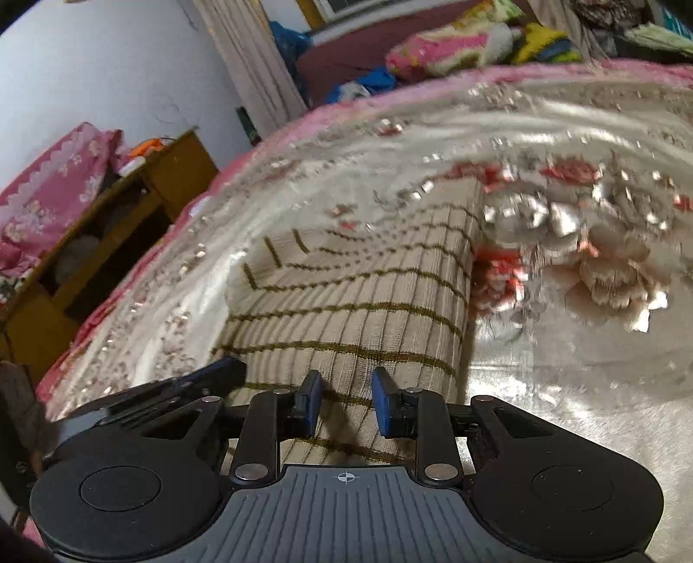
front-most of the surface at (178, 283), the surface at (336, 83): surface at (178, 283)
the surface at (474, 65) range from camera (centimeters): 107.2
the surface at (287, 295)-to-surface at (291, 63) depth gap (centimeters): 153.2
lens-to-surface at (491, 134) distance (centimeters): 40.8
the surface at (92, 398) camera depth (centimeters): 37.0
